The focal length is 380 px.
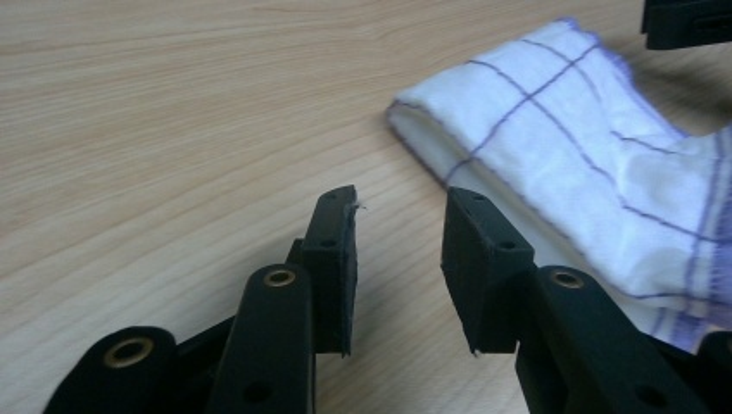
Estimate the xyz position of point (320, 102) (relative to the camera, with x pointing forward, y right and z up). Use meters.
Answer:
(0.173, -0.021, 0.049)

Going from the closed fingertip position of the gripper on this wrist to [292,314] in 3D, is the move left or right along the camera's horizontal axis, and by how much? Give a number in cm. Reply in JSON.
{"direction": "left", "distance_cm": 2.2}

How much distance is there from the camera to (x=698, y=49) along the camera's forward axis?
0.976 feet

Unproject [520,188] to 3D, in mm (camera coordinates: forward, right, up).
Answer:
(136, 56, 7)

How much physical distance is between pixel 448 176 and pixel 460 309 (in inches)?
2.93

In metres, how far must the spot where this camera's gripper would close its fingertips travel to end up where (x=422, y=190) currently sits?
0.046

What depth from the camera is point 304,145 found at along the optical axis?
0.513 ft

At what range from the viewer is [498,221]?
84 mm

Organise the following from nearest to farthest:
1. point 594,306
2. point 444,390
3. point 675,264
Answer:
point 594,306 < point 444,390 < point 675,264

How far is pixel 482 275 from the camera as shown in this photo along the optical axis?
0.077 metres

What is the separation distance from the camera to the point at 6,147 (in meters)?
0.129

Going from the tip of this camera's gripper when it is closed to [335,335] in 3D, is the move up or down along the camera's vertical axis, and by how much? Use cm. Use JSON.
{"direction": "down", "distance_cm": 1.9}

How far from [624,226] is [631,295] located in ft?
0.102

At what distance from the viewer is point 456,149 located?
5.76 inches

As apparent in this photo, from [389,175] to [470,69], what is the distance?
0.058m

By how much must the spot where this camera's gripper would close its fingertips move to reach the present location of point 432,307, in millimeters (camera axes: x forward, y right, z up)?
(13, 13, -26)

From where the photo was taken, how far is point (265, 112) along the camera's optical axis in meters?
0.163

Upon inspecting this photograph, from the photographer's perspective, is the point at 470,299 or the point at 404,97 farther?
the point at 404,97

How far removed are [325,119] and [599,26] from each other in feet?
0.822

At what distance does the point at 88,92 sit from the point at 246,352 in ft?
0.497

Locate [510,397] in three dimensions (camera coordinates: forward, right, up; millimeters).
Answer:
(114, 44, -58)

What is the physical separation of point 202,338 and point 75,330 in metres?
0.064

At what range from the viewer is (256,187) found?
0.140m

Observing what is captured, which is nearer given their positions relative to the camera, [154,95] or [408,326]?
[408,326]

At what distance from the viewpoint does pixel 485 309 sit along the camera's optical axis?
77 mm

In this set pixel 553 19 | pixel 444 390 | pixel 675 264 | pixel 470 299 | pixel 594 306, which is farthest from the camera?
pixel 553 19

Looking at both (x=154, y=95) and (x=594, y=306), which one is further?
(x=154, y=95)
